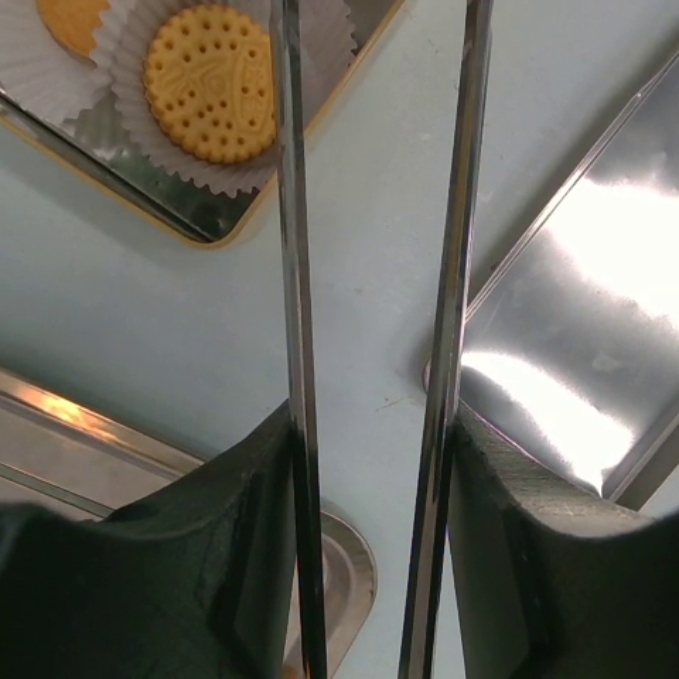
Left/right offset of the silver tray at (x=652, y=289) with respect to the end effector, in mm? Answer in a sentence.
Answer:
The side-to-side move that centers the gripper on the silver tray at (x=652, y=289) is 120 mm right.
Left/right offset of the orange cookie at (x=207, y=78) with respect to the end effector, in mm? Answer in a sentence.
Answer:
The side-to-side move that centers the gripper on the orange cookie at (x=207, y=78) is 54 mm left.
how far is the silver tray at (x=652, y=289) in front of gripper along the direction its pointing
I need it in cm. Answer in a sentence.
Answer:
The forward offset of the silver tray at (x=652, y=289) from the gripper's fingertips along the gripper's pointing direction is 8.7 cm.
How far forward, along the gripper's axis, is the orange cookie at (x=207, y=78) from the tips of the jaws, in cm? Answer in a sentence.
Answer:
Projected onto the approach axis, the distance from the fingertips to the orange cookie at (x=207, y=78) comes to 10.0 cm.
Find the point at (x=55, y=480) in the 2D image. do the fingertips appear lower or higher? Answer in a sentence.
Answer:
The fingertips are higher in the 2D image.
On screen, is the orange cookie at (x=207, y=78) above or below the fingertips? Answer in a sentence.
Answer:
The orange cookie at (x=207, y=78) appears above the fingertips in the image.
